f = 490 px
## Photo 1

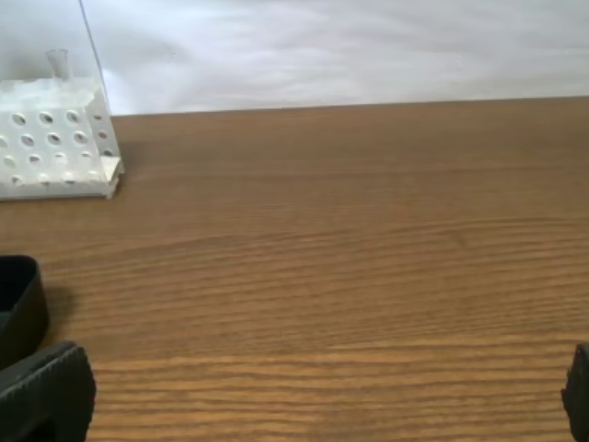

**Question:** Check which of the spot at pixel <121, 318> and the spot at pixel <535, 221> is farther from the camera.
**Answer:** spot at pixel <535, 221>

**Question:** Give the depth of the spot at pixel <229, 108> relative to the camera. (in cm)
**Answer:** 61.6

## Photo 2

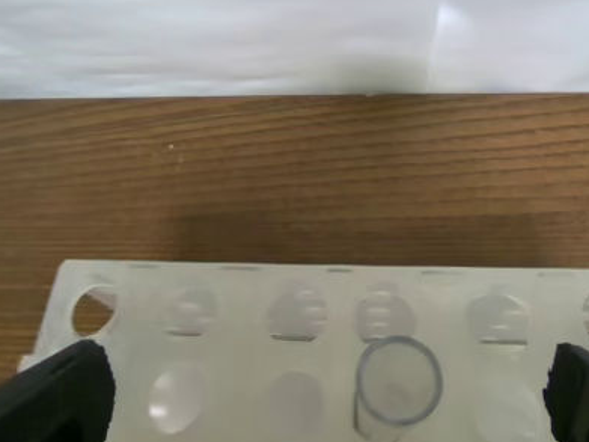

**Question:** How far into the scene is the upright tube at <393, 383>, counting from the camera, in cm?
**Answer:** 13.1

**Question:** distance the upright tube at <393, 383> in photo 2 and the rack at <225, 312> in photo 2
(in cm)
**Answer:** 5.1

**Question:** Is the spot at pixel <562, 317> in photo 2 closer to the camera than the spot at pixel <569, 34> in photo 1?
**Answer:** yes

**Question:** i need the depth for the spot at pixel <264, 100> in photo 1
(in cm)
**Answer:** 60.9

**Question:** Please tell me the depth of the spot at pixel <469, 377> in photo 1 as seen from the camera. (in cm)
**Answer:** 28.0

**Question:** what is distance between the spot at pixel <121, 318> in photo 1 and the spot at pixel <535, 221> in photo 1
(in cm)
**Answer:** 32.9

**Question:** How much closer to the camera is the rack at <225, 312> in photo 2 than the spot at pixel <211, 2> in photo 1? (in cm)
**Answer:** 39.8

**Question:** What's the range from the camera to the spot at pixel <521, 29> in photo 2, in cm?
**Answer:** 23.5

